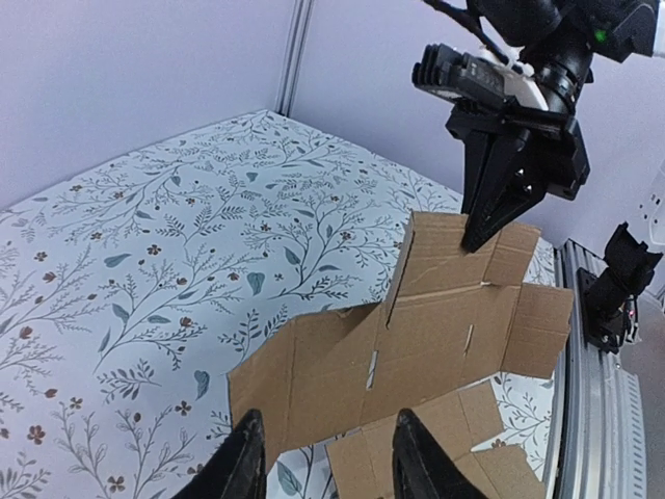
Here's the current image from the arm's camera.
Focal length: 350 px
Query: Which one is more distant from the lens: the spot at pixel (174, 134) or the spot at pixel (374, 340)?
Result: The spot at pixel (174, 134).
Query: If you stretched a string from the spot at pixel (174, 134) straight to the spot at pixel (513, 151), how long would it be? (in cm)
Result: 58.8 centimetres.
Query: From this vantage point, how far off is the spot at pixel (471, 428)? (in cm)
Result: 27.3 centimetres.
Query: Which sits in front relative to the camera, the spot at pixel (448, 160) or the spot at pixel (519, 447)?
Result: The spot at pixel (519, 447).
Query: Where along the depth axis is the spot at pixel (294, 21), counting from the camera? (in cm)
Result: 70.6 centimetres.
Query: Measure the straight-line distance from the spot at pixel (294, 21) to the spot at pixel (471, 428). (in cm)
Result: 83.5 centimetres.
